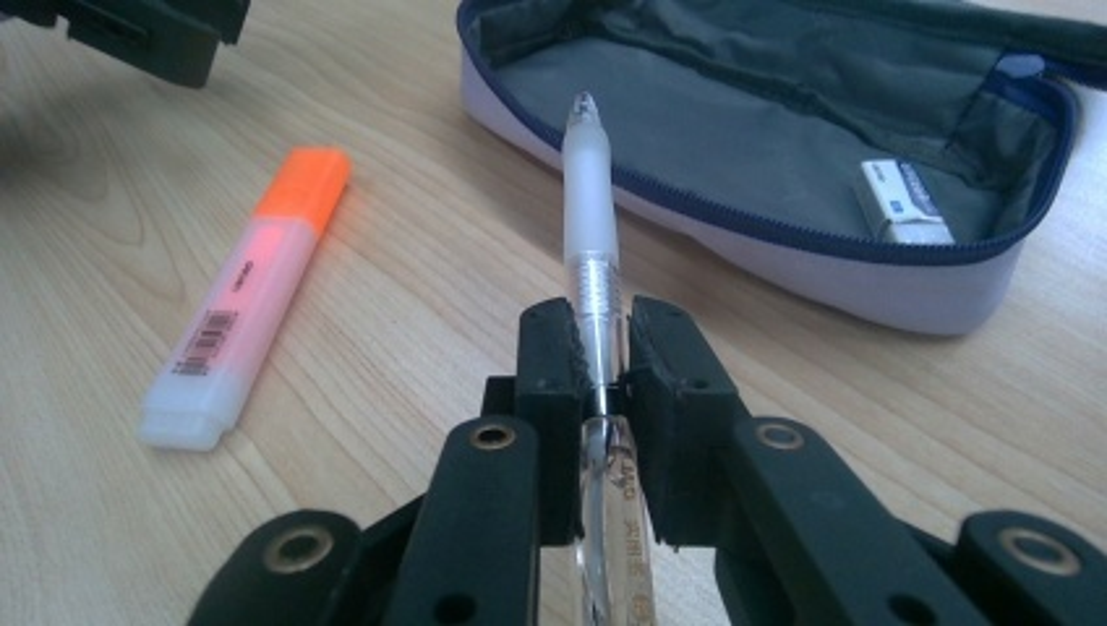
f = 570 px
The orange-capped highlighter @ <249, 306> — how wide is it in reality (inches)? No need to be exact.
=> roughly 1 inch
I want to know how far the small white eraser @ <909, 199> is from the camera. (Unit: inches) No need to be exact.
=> Maybe 7 inches.
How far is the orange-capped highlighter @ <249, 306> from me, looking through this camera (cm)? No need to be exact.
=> Maybe 17 centimeters.
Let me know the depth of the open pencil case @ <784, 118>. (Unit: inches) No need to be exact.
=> Looks like 9 inches.
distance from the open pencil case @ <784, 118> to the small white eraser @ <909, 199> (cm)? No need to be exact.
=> I get 7 centimeters.
